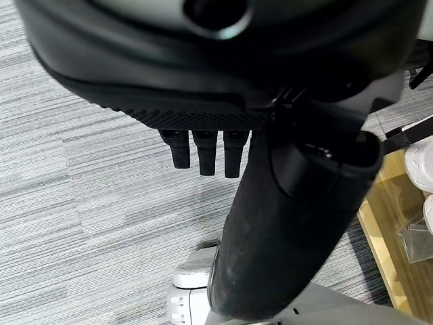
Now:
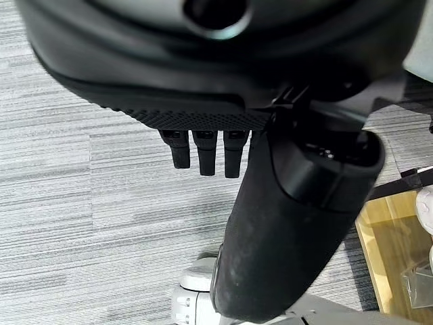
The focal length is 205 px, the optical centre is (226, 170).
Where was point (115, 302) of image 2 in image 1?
[121, 306]
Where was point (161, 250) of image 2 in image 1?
[159, 246]
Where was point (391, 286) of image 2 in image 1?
[387, 245]
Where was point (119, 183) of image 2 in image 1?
[103, 185]
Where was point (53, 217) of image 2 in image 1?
[40, 231]
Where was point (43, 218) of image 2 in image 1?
[30, 234]
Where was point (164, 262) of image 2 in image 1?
[164, 258]
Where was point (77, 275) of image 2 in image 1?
[77, 285]
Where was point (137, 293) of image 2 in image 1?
[142, 293]
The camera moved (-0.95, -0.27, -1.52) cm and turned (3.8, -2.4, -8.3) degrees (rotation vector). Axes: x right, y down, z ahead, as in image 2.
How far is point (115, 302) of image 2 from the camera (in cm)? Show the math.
Match in image 1: (121, 306)
Lens distortion: small
Without the rotation = (121, 306) rotated by (-3.8, 2.4, 8.3) degrees = (107, 306)
Disparity in x = 107 − 115 = -8 px, too small to triangulate
Depth ≈ 49.9 cm
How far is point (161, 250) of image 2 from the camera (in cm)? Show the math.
Match in image 1: (159, 246)
Lens distortion: small
Without the rotation = (159, 246) rotated by (-3.8, 2.4, 8.3) degrees = (155, 251)
Disparity in x = 155 − 161 = -6 px, too small to triangulate
Depth ≈ 52.6 cm
